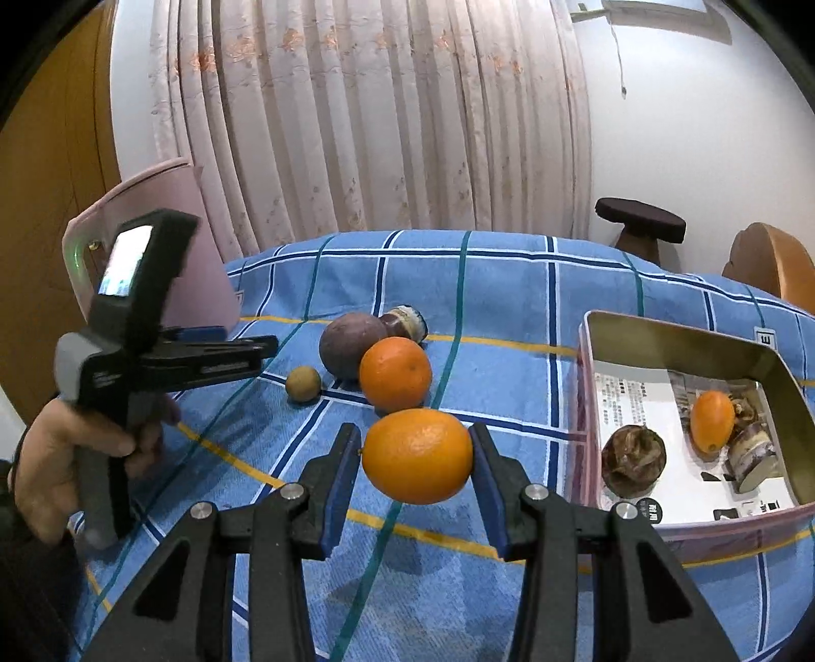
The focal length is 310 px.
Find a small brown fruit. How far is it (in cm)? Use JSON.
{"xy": [304, 383], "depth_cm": 20.9}
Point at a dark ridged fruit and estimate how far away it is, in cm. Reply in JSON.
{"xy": [407, 321], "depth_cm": 23.5}
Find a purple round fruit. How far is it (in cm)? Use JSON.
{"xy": [351, 344], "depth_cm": 20.1}
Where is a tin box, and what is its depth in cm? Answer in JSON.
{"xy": [676, 346], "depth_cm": 17.0}
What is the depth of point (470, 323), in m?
0.26
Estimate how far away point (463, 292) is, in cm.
25.8
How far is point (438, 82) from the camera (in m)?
0.86
